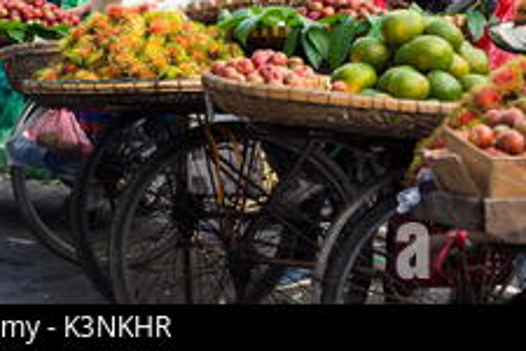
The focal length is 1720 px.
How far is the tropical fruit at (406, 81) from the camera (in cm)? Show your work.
Opposite edges: (382, 83), (429, 83)
Physical span: about 13.5 cm
Span in the image = 429 - 382 = 47 px
Depth = focal length * physical span / span in the image = 1720 * 13.5 / 47 = 494.0 cm
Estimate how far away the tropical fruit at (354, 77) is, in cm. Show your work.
Opposite edges: (332, 76), (377, 76)
Physical span: about 13.5 cm
Span in the image = 377 - 332 = 45 px
Depth = focal length * physical span / span in the image = 1720 * 13.5 / 45 = 516.0 cm
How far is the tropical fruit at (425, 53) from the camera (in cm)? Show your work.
Opposite edges: (395, 53), (455, 53)
Physical span: about 17.7 cm
Span in the image = 455 - 395 = 60 px
Depth = focal length * physical span / span in the image = 1720 * 17.7 / 60 = 507.4 cm
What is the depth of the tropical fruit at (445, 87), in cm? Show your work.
Opposite edges: (429, 86), (463, 86)
Physical span: about 9.7 cm
Span in the image = 463 - 429 = 34 px
Depth = focal length * physical span / span in the image = 1720 * 9.7 / 34 = 490.7 cm
